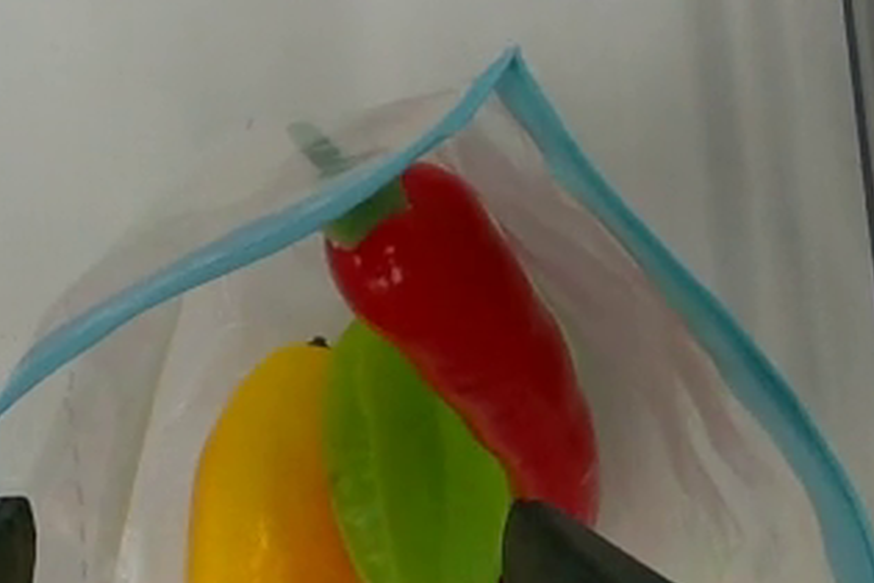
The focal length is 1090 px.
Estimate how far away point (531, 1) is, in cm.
32.7
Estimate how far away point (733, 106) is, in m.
0.294
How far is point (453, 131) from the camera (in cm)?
33.7
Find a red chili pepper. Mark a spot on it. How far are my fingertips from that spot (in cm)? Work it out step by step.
Where the fingertips would meet: pixel (264, 528), depth ≈ 14.9 cm
Red chili pepper: pixel (423, 265), depth ≈ 19.8 cm
Ahead = object depth - fingertip depth = 19.8 - 14.9 = 4.9 cm
Right of the fingertips ≈ 2.8 cm
Down from the fingertips ≈ -4.1 cm
Total distance = √(ahead² + right² + down²) = √(4.9² + 2.8² + (-4.1)²) = 7.0 cm
